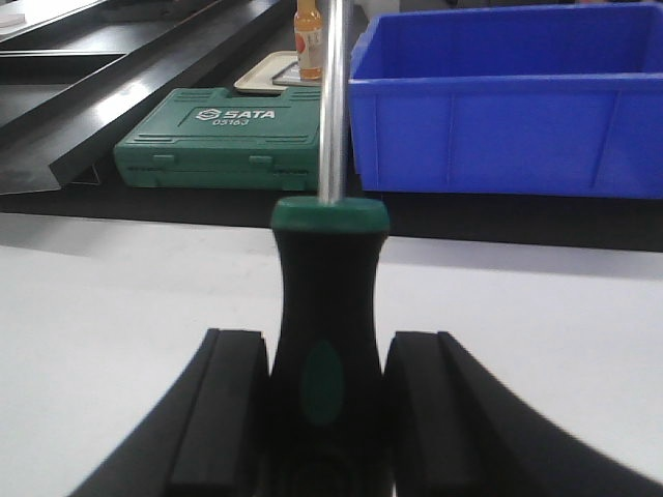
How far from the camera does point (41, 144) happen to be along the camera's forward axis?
981mm

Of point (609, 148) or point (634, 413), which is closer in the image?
point (634, 413)

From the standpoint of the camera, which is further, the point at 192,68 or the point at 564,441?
the point at 192,68

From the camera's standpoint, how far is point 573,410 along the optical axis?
494 mm

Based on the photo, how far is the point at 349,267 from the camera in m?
0.097

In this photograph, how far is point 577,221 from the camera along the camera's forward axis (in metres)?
0.699

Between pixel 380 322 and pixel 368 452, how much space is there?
541 millimetres

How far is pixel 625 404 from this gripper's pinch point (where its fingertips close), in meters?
0.487

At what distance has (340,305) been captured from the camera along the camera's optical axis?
10.0 centimetres

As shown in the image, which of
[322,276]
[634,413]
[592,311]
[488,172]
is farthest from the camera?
[488,172]

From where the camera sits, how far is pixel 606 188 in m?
0.695

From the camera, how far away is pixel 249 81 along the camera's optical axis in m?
1.207

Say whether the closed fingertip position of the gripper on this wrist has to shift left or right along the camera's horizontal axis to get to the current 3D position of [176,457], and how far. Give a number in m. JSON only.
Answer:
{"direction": "left", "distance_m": 0.022}

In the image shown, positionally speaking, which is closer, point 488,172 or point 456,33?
point 488,172

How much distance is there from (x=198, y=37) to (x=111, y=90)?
0.431 meters

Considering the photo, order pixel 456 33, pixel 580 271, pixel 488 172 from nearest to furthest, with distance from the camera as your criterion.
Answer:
pixel 580 271
pixel 488 172
pixel 456 33

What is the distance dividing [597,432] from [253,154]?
558 millimetres

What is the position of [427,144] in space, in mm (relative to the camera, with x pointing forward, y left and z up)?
(709, -134, 120)

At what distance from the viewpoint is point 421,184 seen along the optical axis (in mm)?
750

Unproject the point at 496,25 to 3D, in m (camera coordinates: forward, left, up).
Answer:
(0.894, -0.287, 0.356)

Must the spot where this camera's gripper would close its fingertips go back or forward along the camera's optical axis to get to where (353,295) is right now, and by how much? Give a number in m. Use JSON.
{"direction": "back", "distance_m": 0.020}

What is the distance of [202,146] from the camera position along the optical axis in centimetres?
79.5

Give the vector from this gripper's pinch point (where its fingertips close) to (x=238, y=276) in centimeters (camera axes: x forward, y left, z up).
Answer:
(58.2, 12.5, -3.3)

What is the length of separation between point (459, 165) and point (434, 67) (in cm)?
31.9

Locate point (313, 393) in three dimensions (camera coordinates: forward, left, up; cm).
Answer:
(8.9, 0.3, -2.8)

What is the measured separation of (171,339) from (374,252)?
1.869 feet

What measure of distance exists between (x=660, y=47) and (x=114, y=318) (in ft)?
2.937
